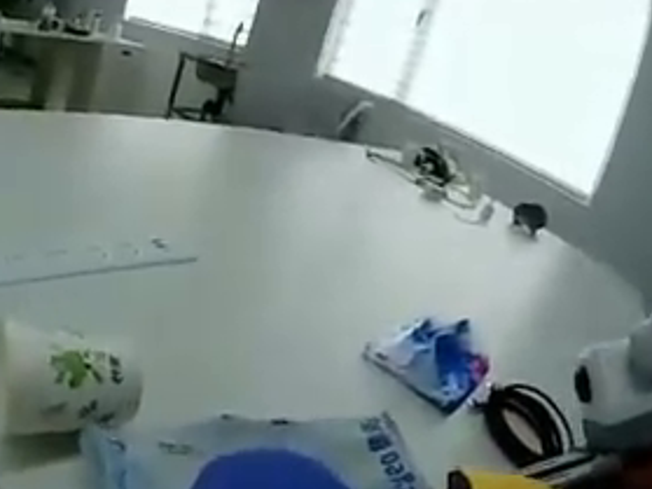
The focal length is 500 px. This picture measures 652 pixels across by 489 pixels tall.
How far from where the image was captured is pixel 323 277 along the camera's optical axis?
60.6 centimetres

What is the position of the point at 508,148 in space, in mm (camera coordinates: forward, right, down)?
(2346, 938, -477)

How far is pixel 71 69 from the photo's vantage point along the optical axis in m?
3.145

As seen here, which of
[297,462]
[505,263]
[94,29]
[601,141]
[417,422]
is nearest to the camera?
[297,462]

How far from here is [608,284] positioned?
54.89 inches

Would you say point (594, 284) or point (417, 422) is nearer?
point (417, 422)

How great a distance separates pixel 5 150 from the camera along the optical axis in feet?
1.981

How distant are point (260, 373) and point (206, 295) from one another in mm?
114

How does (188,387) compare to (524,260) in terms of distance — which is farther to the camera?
(524,260)

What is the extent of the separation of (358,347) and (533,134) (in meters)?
2.141

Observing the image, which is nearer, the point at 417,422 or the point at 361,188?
the point at 417,422

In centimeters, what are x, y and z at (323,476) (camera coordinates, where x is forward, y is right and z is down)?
(29.1, 0.4, 14.6)

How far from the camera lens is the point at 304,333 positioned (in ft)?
1.548

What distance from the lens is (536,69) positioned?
2.204 meters

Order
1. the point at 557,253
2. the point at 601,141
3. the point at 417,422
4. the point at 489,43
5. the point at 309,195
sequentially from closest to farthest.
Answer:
the point at 417,422, the point at 309,195, the point at 557,253, the point at 601,141, the point at 489,43

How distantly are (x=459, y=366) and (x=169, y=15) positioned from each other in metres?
4.058

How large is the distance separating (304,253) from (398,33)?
235.0cm

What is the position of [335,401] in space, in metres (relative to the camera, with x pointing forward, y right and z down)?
(0.393, 0.011, 0.128)

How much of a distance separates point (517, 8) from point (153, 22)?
304.6 centimetres

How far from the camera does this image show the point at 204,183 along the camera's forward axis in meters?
0.764

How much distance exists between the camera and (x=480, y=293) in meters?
0.786

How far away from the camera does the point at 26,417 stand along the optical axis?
21.6 cm

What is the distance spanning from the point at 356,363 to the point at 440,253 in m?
0.488
